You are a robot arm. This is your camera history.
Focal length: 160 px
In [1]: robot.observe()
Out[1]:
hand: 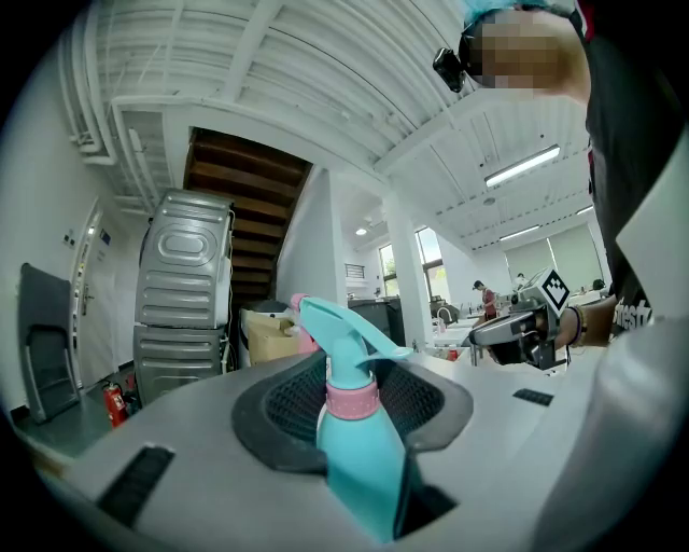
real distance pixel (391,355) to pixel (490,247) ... 6.77 m
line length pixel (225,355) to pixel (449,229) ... 4.48 m
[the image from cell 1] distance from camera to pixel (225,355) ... 0.76 m
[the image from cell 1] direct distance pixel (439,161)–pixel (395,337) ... 2.28 m
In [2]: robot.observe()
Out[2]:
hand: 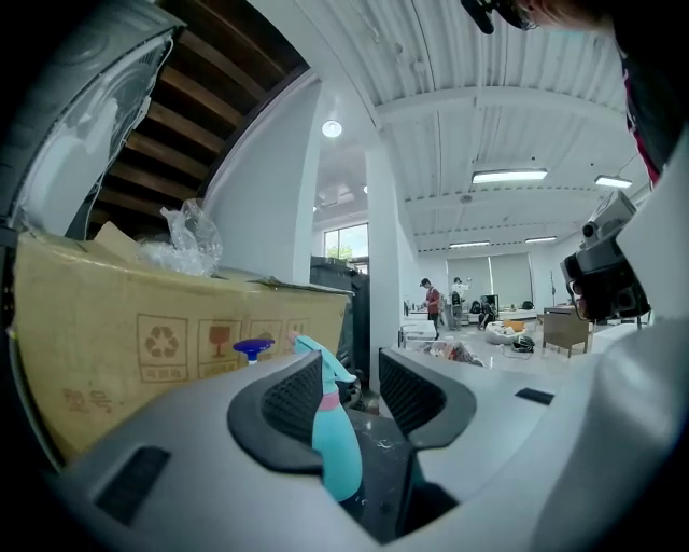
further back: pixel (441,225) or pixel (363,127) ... Pixel (441,225)
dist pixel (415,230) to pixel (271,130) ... 4.07 m
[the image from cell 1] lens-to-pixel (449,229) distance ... 3.47 m
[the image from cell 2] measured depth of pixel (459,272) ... 4.84 m
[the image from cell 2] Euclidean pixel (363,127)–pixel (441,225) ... 3.46 m
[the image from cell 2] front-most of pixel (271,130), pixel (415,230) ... Pixel (271,130)
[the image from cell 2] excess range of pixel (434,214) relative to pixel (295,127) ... 2.49 m
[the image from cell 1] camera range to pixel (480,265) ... 4.74 m
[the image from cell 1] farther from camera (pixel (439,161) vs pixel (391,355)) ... Pixel (439,161)
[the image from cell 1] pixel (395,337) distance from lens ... 1.72 m
